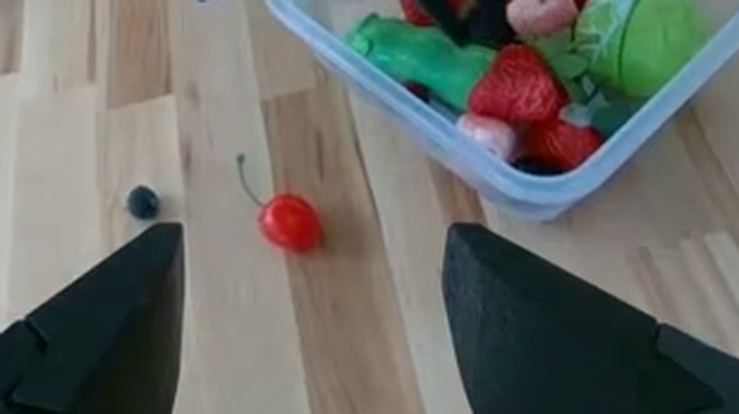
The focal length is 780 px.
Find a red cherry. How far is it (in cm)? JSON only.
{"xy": [290, 223], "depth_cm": 33.3}
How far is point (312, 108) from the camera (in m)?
0.378
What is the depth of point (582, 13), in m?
0.317
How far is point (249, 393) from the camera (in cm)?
31.4
